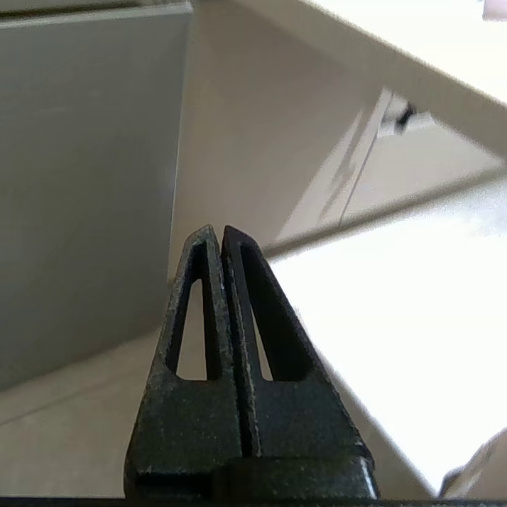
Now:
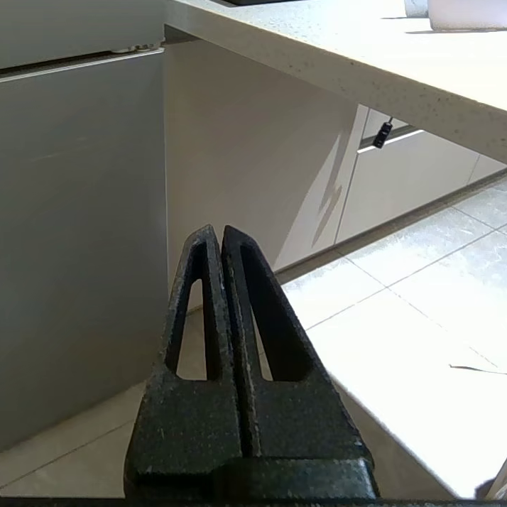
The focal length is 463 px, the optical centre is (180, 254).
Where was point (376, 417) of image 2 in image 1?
[358, 399]
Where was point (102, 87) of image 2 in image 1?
[123, 40]
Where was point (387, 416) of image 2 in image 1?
[369, 398]
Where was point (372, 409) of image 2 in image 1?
[355, 390]
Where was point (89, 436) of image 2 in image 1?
[77, 388]
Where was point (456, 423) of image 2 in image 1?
[434, 412]
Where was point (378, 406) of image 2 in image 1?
[362, 388]
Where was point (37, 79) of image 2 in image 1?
[56, 25]
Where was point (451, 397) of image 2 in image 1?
[434, 386]
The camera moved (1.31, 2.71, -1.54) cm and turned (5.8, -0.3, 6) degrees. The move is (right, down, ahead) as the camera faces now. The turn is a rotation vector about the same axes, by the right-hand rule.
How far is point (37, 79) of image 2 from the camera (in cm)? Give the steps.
In image 1: (56, 25)
Lens distortion: small
With the camera's turn undone = (56, 25) rotated by (-5.8, 0.3, -6) degrees = (44, 94)
Shift in y = 94 - 79 = 15 px
Pixels from centre = 94 - 254 = -160 px
Depth = (focal length · move down - pixels from centre · move ahead) / shift = (463 · 2.71 - (-160) · (-1.54)) / 15 = (1254.73 - 246.4) / 15 = 1008.33 / 15 = 67.2 cm
